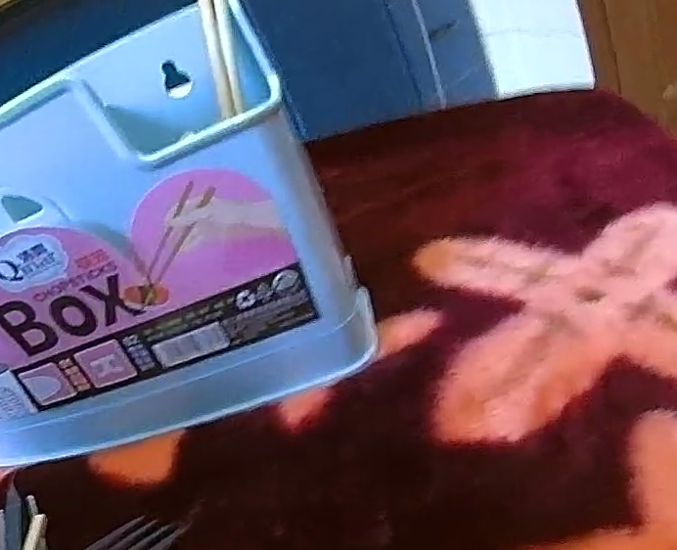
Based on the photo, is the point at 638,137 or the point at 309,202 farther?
the point at 638,137

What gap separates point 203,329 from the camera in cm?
20.9

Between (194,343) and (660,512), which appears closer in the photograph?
(660,512)

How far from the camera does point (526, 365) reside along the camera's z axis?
19.7 cm

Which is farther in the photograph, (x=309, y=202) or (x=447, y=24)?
(x=447, y=24)

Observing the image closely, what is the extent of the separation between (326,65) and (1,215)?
0.966m

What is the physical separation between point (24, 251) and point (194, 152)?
63 mm

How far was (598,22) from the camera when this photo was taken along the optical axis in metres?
1.281

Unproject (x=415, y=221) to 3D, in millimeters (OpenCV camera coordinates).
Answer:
(40, -29, 312)

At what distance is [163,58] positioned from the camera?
21.9cm

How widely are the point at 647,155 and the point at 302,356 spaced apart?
24.2 cm

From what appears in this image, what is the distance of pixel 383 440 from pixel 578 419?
6.3 cm

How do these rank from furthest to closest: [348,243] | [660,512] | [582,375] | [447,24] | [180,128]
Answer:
[447,24], [348,243], [180,128], [582,375], [660,512]

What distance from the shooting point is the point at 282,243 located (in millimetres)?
201

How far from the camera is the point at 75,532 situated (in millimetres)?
184

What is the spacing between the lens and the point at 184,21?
0.213 metres

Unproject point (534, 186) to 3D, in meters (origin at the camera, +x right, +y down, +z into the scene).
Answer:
(0.106, -0.052, 0.311)

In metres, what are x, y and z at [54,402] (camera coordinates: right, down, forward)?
(-0.114, 0.049, 0.219)

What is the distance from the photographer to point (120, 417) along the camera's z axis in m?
0.224

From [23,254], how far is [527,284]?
18.8cm

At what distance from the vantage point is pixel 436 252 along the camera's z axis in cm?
28.0

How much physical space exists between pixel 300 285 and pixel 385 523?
87 millimetres

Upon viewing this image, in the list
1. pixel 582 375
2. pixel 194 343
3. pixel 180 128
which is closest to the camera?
pixel 582 375
